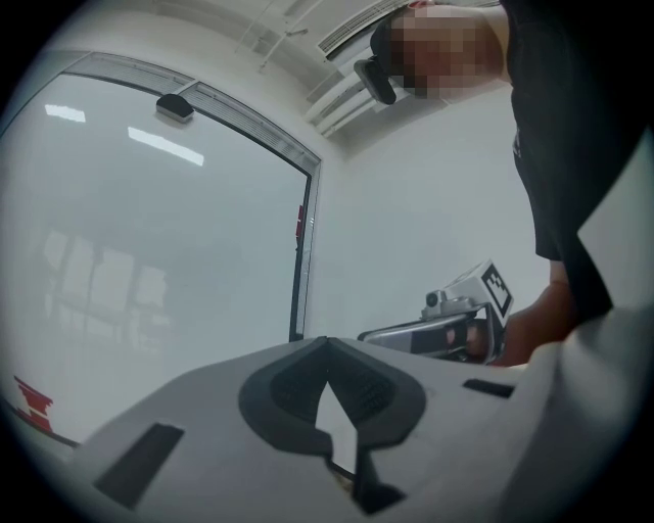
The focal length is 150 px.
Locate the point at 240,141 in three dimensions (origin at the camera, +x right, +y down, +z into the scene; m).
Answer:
(-0.269, -0.373, 0.366)

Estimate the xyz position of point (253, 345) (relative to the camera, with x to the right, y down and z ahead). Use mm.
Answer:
(-175, 200, 319)

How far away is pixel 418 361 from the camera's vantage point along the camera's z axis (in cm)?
6.3

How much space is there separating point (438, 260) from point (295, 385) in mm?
828

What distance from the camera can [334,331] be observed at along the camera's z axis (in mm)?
882

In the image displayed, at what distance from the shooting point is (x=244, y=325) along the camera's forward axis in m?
0.316

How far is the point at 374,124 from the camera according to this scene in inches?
50.72

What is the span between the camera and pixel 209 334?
25.9 centimetres

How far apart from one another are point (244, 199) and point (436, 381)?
467 mm

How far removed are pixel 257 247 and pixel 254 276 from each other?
2.90 inches

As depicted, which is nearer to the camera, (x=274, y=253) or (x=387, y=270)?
(x=274, y=253)

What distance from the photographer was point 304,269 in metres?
0.833

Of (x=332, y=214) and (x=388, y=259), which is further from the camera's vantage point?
(x=332, y=214)

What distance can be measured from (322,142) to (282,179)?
1.081 metres

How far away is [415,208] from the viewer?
2.686 feet

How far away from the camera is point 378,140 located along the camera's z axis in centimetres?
118.2

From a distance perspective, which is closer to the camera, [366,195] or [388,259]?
[388,259]
